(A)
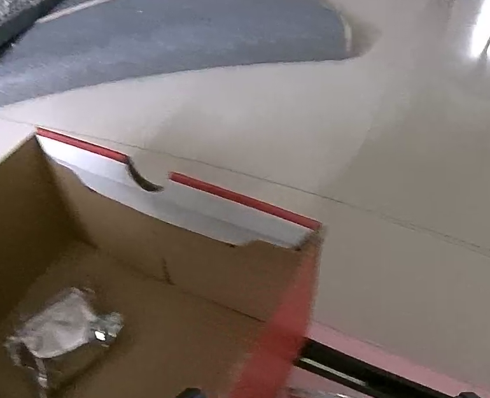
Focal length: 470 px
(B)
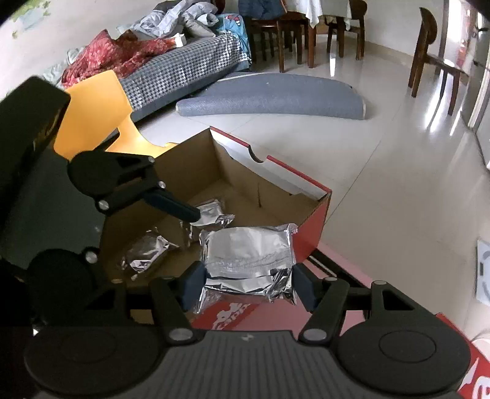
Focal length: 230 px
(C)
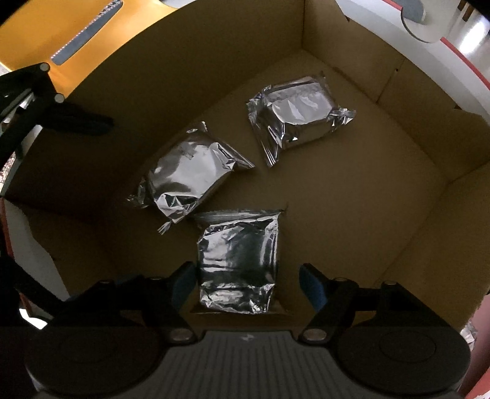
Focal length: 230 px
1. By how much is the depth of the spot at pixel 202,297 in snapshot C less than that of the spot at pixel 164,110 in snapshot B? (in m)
1.135 meters
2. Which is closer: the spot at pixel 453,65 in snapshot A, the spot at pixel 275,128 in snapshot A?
the spot at pixel 275,128 in snapshot A
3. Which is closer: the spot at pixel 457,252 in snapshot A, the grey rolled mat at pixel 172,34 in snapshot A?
the spot at pixel 457,252 in snapshot A
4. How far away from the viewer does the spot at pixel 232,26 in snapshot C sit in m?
approx. 0.144 meters
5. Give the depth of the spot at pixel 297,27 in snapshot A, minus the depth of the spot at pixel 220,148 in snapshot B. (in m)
0.769 meters
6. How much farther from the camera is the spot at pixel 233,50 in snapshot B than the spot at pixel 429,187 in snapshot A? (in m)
0.437 meters
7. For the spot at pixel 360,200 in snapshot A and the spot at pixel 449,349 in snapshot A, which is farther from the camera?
the spot at pixel 360,200 in snapshot A
